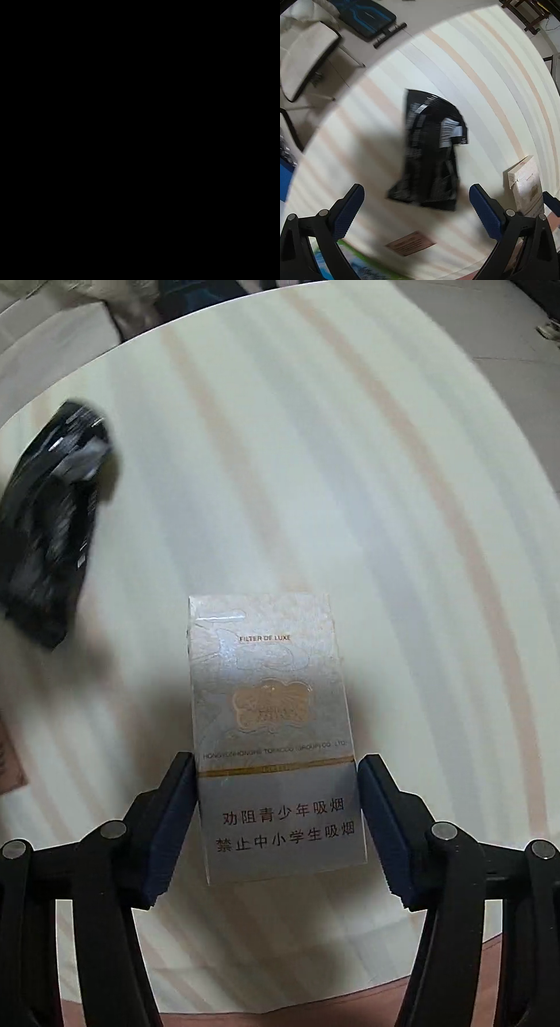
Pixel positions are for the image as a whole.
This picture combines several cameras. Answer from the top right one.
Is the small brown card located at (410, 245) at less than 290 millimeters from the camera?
Yes.
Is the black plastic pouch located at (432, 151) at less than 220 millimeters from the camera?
Yes.
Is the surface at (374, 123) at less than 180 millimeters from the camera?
Yes.
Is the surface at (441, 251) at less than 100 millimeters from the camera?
No.
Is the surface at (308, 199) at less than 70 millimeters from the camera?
No.
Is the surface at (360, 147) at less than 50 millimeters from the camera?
No.
